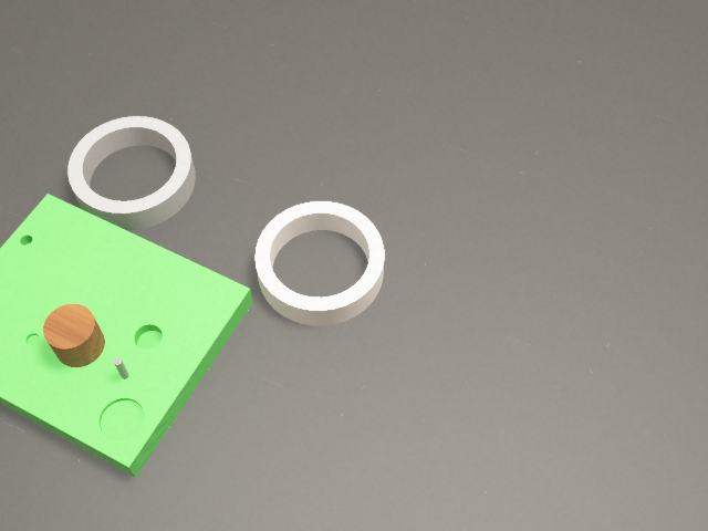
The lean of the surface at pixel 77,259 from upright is 90°.
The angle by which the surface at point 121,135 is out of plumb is 1°.
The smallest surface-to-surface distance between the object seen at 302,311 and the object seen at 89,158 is 8.0 centimeters.
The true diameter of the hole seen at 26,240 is 1.0 centimeters.
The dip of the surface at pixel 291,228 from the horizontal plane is 89°.
